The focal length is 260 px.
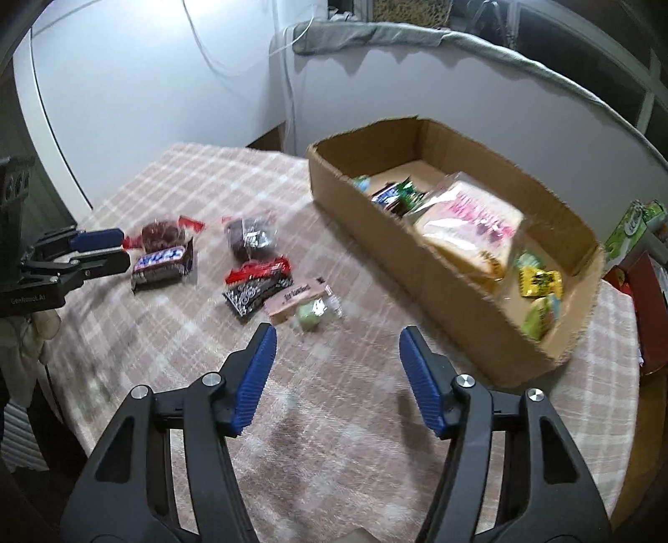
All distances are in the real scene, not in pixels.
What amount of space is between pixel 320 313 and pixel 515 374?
0.139 meters

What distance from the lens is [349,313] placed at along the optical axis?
0.184 m

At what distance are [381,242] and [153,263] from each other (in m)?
0.199

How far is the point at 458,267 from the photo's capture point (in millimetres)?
166

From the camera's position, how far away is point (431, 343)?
0.166 metres

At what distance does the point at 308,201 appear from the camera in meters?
0.262

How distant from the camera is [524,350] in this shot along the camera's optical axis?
103 mm

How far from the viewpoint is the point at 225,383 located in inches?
2.82

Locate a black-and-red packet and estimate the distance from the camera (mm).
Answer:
(254, 287), 188 mm

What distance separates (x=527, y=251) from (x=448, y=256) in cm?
11.6

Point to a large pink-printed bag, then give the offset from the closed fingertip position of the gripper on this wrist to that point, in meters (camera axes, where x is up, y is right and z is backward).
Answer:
(471,230), offset (0.062, 0.104, -0.048)

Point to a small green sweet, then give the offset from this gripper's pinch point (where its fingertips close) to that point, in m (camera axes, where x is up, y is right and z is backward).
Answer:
(311, 315), offset (0.001, -0.018, -0.047)

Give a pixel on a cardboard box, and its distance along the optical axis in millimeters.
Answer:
[439,267], 136 millimeters

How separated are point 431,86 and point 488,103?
14.2 cm

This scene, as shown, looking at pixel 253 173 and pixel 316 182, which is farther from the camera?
pixel 253 173

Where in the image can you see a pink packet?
(294, 299)

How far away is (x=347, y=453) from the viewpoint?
122 mm

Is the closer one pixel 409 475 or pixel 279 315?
pixel 409 475

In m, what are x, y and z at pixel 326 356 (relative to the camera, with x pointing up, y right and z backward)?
(-0.062, -0.006, -0.164)

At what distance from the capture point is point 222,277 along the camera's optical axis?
206 mm

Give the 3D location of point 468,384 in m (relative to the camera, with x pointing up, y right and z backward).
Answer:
(-0.039, 0.043, -0.068)

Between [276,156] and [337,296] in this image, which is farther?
[276,156]
